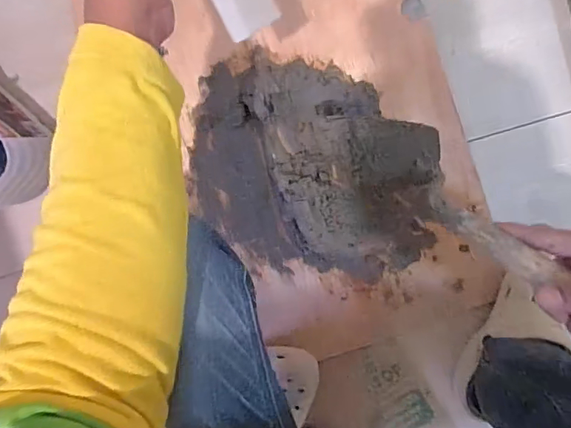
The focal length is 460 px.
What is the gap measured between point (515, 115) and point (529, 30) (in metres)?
0.112

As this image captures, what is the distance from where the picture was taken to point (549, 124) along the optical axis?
609 mm

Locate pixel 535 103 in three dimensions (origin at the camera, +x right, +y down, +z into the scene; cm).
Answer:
(33.7, -15.0, 60.5)

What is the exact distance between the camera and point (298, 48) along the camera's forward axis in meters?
0.577

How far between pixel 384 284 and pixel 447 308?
0.096 meters

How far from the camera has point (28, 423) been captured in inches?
9.12

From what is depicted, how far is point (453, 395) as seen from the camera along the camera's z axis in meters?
0.667

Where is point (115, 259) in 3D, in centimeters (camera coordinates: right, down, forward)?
(-9.6, 2.5, 26.1)

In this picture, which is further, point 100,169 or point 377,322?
point 377,322

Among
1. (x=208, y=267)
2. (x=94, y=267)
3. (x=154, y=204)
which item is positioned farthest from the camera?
(x=208, y=267)

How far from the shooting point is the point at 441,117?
1.921 ft

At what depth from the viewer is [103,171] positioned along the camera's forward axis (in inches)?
10.28

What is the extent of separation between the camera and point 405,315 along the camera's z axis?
2.112ft

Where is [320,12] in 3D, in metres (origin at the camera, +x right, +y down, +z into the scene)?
(0.045, -0.260, 0.567)

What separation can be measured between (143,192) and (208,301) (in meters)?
0.106

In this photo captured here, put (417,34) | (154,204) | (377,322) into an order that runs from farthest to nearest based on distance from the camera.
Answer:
(377,322) > (417,34) > (154,204)

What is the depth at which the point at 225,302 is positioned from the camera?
0.355m

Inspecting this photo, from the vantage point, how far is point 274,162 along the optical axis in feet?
1.966

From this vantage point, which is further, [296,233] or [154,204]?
[296,233]

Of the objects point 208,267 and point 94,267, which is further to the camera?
point 208,267

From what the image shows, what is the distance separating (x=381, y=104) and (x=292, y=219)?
19.1cm

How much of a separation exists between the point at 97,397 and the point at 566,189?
62.6 cm

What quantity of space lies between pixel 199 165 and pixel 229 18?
0.902 feet
